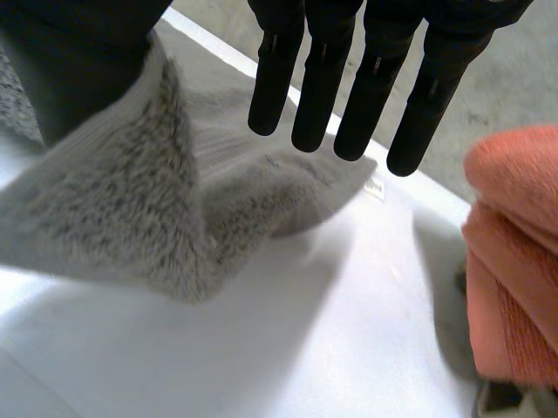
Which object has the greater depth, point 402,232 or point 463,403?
point 402,232
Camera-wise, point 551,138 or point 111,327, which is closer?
point 111,327
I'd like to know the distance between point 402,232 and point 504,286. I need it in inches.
4.8 in
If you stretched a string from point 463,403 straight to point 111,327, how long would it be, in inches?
6.4 in
